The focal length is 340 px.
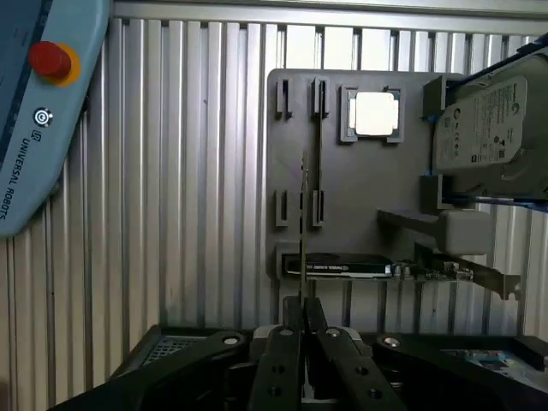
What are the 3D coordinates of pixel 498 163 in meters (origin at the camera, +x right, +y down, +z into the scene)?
(0.171, -0.035, 0.254)

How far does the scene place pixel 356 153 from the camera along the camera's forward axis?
1.144 ft

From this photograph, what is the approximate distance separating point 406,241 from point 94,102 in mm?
356

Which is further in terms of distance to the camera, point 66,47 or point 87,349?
point 87,349

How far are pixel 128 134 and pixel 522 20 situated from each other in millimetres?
434

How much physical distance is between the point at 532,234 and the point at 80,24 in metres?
0.503

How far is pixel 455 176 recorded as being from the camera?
0.308 m

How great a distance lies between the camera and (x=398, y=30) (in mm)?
352

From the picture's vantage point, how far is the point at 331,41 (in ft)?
1.145

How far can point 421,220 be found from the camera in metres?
0.254

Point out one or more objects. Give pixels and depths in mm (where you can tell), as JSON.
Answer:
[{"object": "square silver processor", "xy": [376, 112], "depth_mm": 333}, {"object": "silver hard drive", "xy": [493, 128], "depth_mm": 258}, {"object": "grey fixture plate", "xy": [342, 215], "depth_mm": 352}, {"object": "ram", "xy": [303, 227]}, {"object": "green expansion card", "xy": [378, 268], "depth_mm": 283}]

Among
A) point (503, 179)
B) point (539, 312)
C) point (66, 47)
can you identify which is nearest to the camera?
point (503, 179)

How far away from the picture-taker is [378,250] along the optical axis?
0.356 m

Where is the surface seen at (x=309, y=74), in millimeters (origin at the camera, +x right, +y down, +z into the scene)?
(37, -138, 343)

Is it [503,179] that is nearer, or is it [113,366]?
[503,179]

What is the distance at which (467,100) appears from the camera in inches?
11.38

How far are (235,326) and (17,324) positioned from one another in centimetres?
23.3

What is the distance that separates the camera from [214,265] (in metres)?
0.358
